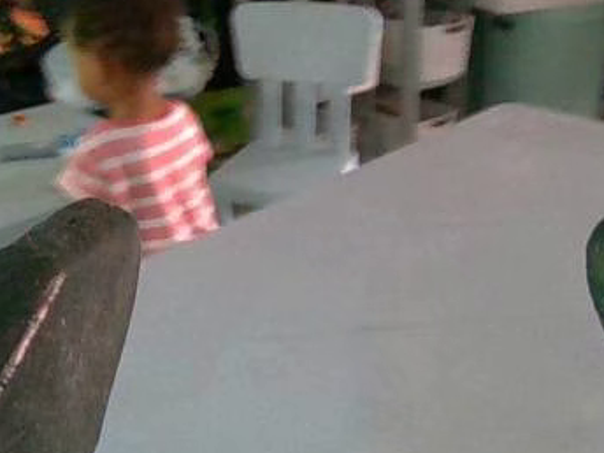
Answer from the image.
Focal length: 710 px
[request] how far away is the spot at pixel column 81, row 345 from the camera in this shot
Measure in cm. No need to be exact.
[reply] 8cm
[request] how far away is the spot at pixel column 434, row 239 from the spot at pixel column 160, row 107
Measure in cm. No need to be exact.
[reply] 65cm
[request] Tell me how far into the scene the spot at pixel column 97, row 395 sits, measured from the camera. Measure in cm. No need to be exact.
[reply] 9cm
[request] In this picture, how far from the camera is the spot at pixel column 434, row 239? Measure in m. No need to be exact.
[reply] 0.46m
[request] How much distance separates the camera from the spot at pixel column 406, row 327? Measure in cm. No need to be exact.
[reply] 38cm
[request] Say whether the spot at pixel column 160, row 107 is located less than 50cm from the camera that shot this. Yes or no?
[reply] no
